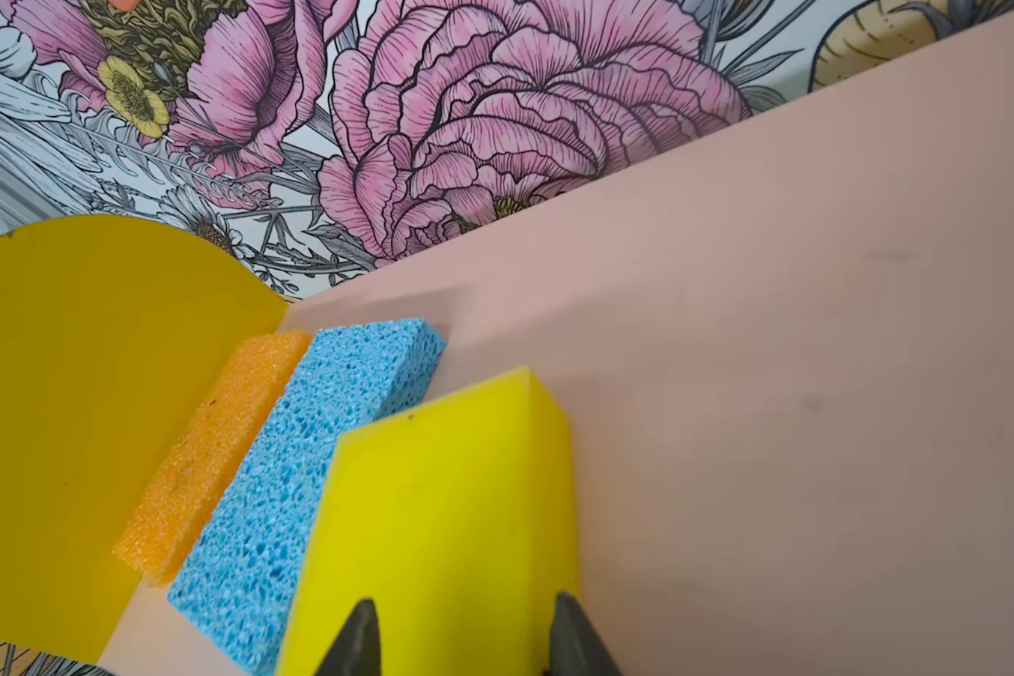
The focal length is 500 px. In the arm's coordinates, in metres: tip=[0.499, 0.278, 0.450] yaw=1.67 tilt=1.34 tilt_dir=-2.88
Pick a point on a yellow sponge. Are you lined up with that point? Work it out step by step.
Yellow sponge: pixel (442, 507)
Spot straight below the gripper: (477, 635)
Offset right in the image: about -0.008 m
Offset up in the image: about 0.028 m
Image right, in the arm's axes = (cos(yaw), sin(yaw)) = (cos(1.67), sin(1.67)) = (-0.099, 0.995)
Image up, in the arm's axes = (-sin(yaw), cos(yaw)) = (-0.995, -0.099)
Move = offset right * image right + offset up * image up = -0.008 * (-0.099, 0.995) + 0.028 * (-0.995, -0.099) = (-0.027, -0.011) m
Target = tip + move = (0.499, 0.278) + (-0.027, -0.011) = (0.472, 0.267) m
Distance to move = sqrt((-0.027)^2 + (-0.011)^2) = 0.029 m
Lined up (within 0.02 m)? 0.029 >= 0.02, so no
